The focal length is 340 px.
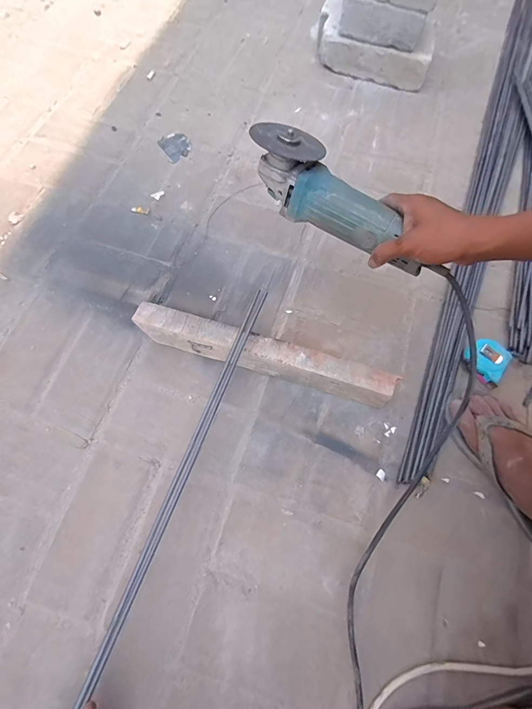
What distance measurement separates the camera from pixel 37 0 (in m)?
0.956

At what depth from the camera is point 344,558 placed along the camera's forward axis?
1.556ft

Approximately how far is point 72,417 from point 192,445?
21.7cm

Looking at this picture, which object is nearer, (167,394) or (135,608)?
(135,608)

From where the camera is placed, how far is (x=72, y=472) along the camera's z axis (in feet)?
1.638

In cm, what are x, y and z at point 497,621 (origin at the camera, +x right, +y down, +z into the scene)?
(31.0, 35.9, 46.1)

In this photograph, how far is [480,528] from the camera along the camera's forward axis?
505mm

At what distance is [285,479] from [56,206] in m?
0.675

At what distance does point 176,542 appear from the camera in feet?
1.562

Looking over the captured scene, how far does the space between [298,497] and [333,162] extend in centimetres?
71.9

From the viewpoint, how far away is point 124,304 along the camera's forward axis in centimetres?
60.4

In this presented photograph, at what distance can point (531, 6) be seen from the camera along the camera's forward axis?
107.4 cm

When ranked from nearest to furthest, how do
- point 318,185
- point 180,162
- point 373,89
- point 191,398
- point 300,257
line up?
1. point 318,185
2. point 191,398
3. point 300,257
4. point 180,162
5. point 373,89

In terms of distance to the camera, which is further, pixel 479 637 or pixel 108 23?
pixel 108 23

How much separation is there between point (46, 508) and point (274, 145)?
569 mm

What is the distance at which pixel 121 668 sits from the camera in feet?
1.355

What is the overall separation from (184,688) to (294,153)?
26.11 inches

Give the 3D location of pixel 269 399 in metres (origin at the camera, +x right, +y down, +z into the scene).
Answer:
(0.006, 0.073, 0.557)

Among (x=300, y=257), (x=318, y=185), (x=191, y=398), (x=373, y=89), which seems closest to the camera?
(x=318, y=185)

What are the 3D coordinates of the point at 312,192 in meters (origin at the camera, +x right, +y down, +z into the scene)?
(0.058, -0.204, 0.431)

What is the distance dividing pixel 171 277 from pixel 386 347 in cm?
40.9

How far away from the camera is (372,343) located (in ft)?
1.972

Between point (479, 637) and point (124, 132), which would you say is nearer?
point (479, 637)
